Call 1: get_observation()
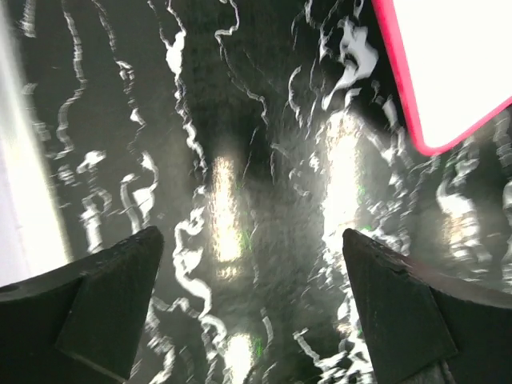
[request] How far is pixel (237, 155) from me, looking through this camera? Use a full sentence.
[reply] Seen from the camera, pixel (237, 155) lies at a depth of 235 mm.
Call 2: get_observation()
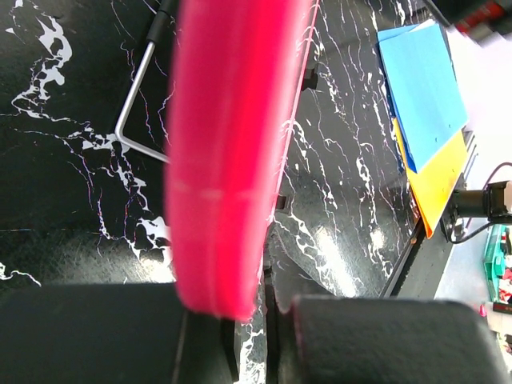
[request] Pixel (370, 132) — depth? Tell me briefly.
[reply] Pixel (370, 132) lies at roughly 475 mm from the camera.
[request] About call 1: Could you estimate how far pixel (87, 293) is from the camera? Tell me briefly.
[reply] Pixel (87, 293) lies at roughly 84 mm from the camera.
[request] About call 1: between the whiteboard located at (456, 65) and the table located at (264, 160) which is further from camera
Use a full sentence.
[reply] Between the whiteboard located at (456, 65) and the table located at (264, 160), the more distant from the lens is the table.
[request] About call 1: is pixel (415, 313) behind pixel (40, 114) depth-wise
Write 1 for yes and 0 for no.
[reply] 0
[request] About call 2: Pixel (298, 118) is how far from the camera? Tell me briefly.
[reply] Pixel (298, 118) sits 359 mm from the camera.
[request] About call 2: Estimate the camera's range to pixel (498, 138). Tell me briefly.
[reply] Pixel (498, 138) has a depth from the camera of 872 mm.
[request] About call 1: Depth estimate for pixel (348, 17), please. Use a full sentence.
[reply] By my estimate, pixel (348, 17) is 210 mm from the camera.
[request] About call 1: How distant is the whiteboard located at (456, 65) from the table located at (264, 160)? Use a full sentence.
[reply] The distance separating the table located at (264, 160) and the whiteboard located at (456, 65) is roughly 131 mm.
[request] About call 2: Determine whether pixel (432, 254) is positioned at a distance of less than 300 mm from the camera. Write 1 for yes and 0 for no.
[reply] 0
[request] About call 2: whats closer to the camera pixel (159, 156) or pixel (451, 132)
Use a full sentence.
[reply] Of pixel (159, 156) and pixel (451, 132), nearest the camera position is pixel (159, 156).
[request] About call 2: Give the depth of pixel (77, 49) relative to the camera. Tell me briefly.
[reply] The camera sees pixel (77, 49) at a depth of 206 mm.
